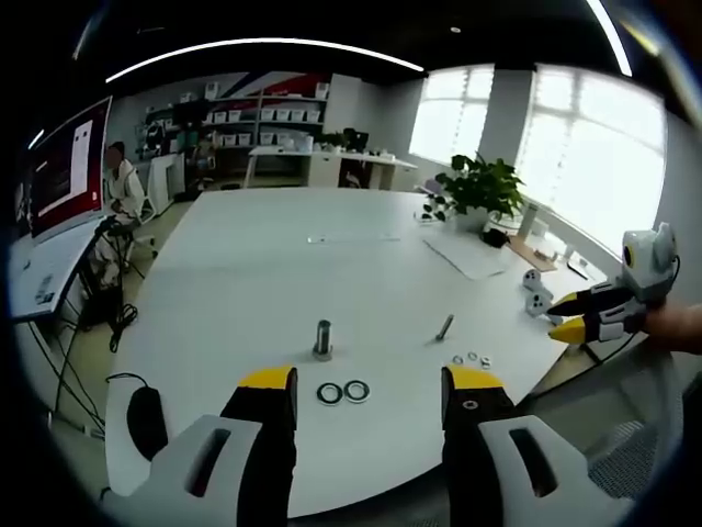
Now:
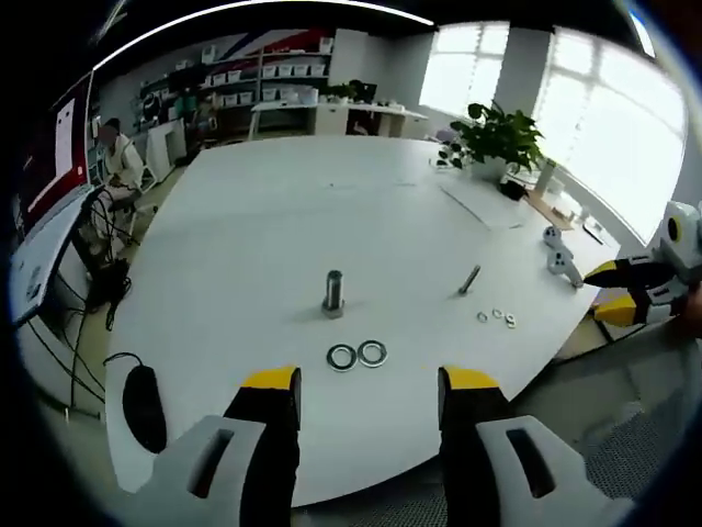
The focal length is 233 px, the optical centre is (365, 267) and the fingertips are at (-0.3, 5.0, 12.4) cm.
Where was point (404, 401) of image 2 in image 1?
[385, 431]
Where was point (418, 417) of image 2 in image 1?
[398, 445]
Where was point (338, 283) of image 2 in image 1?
[327, 331]
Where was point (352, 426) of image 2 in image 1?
[339, 451]
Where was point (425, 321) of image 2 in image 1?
[404, 364]
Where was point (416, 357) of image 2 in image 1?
[397, 394]
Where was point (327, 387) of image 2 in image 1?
[317, 418]
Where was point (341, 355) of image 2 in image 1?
[330, 391]
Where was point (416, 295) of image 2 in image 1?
[396, 342]
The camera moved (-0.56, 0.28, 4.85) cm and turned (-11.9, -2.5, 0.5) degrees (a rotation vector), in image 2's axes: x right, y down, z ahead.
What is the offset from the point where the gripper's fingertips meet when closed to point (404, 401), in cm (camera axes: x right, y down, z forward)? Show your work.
In image 1: (385, 431)
Lens distortion: too large to triangulate
Depth ≈ 22.7 cm
Right of the camera ≈ 4.3 cm
Down from the camera ≈ 15.0 cm
Offset = (right, down, depth) − fingertips = (4.3, 15.0, 22.7) − (-0.3, 5.0, 12.4) = (4.6, 10.0, 10.3) cm
Would closing now pinch that exact spot? no
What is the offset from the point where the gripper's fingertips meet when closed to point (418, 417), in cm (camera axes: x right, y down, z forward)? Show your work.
In image 1: (398, 445)
Lens distortion: too large to triangulate
Depth ≈ 21.4 cm
Right of the camera ≈ 5.9 cm
Down from the camera ≈ 16.7 cm
Offset = (right, down, depth) − fingertips = (5.9, 16.7, 21.4) − (-0.3, 5.0, 12.4) = (6.2, 11.7, 9.0) cm
Would closing now pinch that exact spot? no
